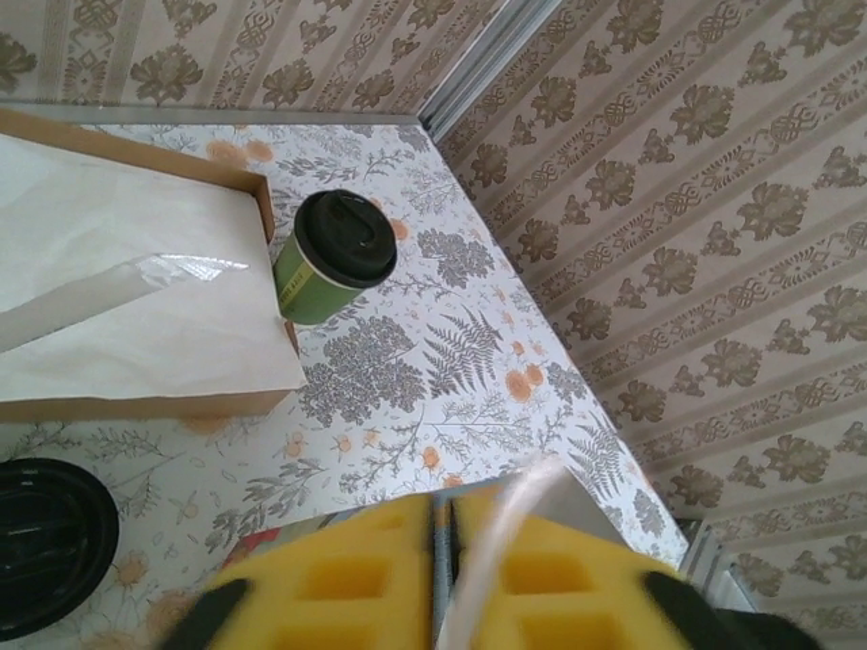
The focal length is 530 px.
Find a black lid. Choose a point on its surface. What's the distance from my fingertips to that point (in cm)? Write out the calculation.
Where the fingertips would meet: pixel (448, 518), depth: about 9.4 cm
Black lid: pixel (344, 236), depth: about 40.5 cm
Forward = object depth - fingertip depth = 40.5 - 9.4 = 31.1 cm
Right of the fingertips: about -7.3 cm
Down from the fingertips: about -10.3 cm
Straight-line distance = sqrt(forward^2 + right^2 + down^2) = sqrt(31.1^2 + (-7.3)^2 + (-10.3)^2) = 33.6 cm
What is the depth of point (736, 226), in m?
0.629
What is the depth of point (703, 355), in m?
0.694
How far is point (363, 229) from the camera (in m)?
0.422
